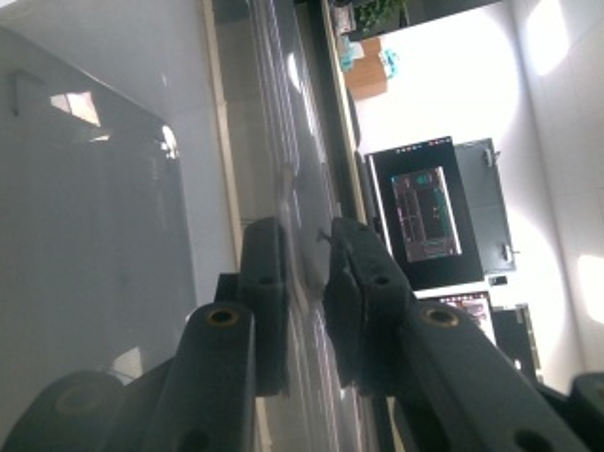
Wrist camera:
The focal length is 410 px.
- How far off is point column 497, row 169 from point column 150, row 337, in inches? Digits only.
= 169.8
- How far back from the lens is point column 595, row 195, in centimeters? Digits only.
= 347.5
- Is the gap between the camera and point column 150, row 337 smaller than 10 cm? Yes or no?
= No
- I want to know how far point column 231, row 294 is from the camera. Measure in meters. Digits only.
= 0.081
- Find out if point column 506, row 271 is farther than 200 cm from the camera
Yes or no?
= Yes
